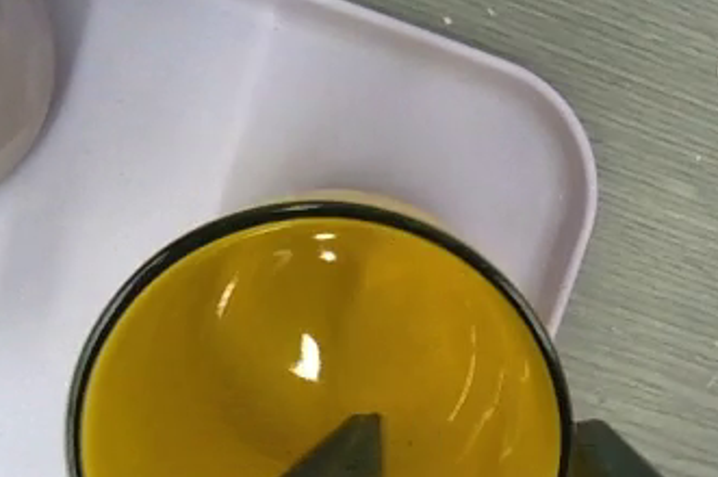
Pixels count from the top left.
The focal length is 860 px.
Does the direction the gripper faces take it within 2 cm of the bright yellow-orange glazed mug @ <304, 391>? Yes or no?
No

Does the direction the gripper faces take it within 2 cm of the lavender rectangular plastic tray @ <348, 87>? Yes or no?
No

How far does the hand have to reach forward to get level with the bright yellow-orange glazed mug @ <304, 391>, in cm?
Around 2.5 cm

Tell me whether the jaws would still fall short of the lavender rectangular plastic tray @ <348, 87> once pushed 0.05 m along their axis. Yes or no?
Yes

